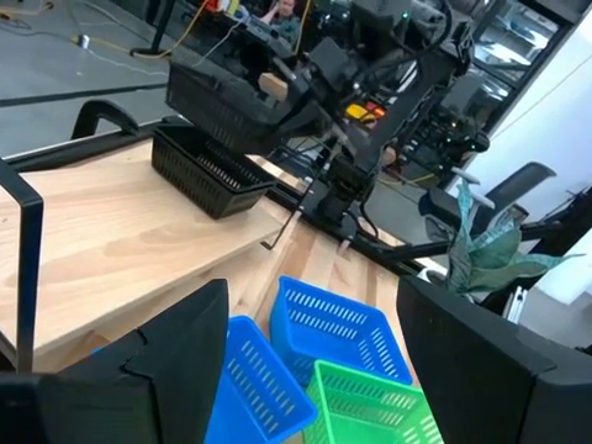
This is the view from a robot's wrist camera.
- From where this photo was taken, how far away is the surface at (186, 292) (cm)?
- Approximately 45.4 centimeters.
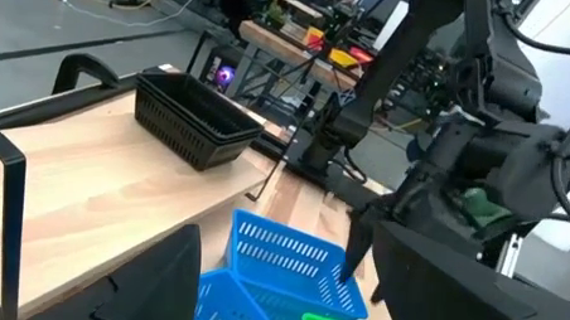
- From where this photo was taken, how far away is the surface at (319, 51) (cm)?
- Approximately 219.0 centimeters.
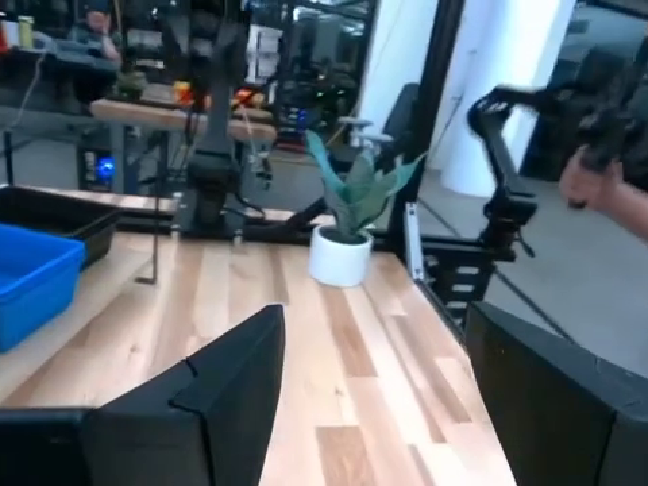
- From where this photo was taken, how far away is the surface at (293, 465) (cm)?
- Approximately 39.1 centimeters.
